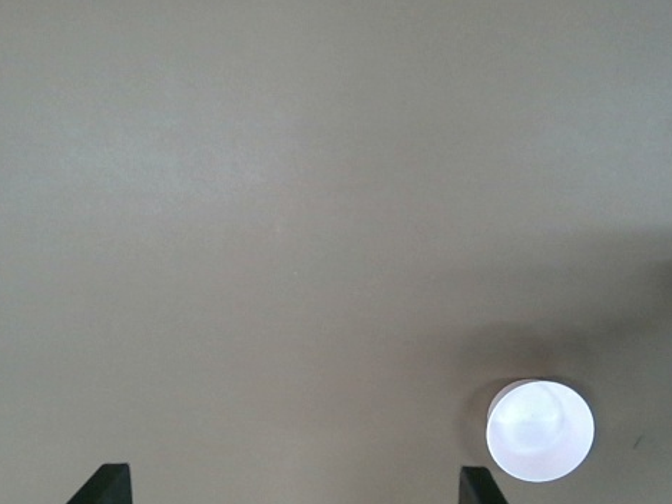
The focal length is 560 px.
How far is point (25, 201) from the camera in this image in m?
0.643

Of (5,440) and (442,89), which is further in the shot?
(5,440)

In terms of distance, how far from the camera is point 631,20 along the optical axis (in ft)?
1.990

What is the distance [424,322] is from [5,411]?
0.526 meters

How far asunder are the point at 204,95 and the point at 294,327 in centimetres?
28.0

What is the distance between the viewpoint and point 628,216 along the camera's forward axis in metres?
0.624

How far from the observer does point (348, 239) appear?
63.6 cm

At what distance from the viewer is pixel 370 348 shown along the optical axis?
64.6 centimetres

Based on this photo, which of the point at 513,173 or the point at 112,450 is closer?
the point at 513,173

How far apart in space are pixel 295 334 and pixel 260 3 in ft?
1.207

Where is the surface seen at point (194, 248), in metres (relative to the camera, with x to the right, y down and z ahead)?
(-0.164, -0.003, 0.642)

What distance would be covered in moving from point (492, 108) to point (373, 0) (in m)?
0.172

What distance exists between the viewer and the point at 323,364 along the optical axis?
25.57 inches

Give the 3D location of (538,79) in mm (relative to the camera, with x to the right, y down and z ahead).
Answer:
(218, -186, 614)

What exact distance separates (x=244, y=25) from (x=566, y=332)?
0.500 m

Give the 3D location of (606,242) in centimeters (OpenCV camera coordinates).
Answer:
(30.5, -1.0, 62.8)

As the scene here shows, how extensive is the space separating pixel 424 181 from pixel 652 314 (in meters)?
0.304

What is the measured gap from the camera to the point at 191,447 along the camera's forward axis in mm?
663

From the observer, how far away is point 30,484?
2.211 feet

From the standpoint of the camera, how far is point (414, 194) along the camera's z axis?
2.064 ft

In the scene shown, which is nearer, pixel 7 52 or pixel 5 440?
pixel 7 52
